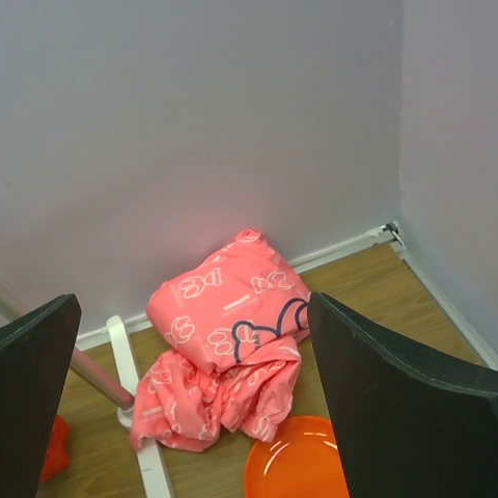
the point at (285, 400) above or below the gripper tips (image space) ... below
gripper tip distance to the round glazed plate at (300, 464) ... 43.5cm
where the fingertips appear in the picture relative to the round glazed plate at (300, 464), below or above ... above
